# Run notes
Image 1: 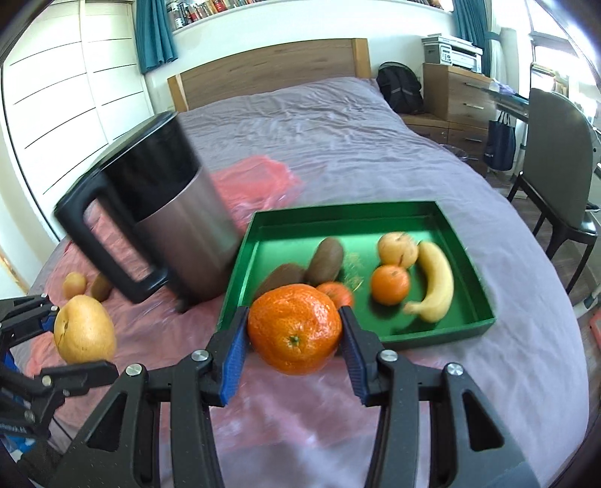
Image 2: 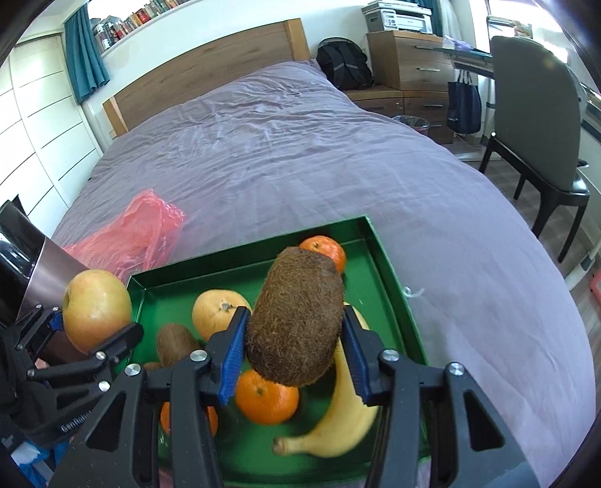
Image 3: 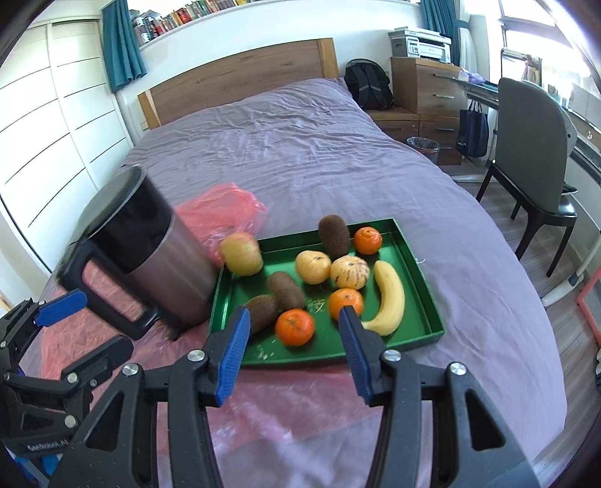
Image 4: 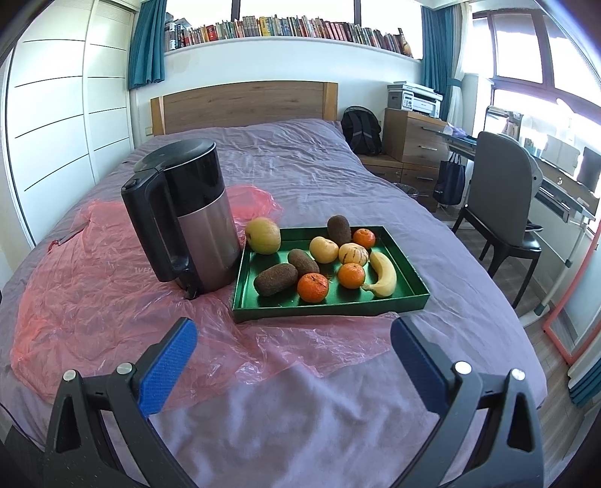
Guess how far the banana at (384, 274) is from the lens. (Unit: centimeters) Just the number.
35.7
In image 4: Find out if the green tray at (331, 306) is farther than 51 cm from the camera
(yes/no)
No.
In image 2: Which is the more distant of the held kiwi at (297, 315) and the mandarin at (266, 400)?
mandarin
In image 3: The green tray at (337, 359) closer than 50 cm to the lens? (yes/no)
Yes.
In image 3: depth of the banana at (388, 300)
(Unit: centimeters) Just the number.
26.7
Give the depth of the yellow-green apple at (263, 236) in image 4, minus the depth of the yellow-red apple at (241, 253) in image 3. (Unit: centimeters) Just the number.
7.3
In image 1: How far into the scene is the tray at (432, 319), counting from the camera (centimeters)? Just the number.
19.9
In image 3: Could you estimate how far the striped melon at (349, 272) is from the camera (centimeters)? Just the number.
29.4
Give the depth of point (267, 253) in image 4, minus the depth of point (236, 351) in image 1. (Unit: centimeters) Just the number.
34.9
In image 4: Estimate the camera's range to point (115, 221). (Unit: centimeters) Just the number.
52.2
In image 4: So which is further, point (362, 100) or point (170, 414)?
point (362, 100)
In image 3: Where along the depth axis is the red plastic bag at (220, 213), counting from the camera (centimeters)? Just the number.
47.9
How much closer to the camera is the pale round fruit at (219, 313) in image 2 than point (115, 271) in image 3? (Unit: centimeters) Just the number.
4.3
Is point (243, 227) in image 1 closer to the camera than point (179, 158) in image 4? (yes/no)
No.
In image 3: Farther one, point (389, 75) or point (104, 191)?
point (389, 75)
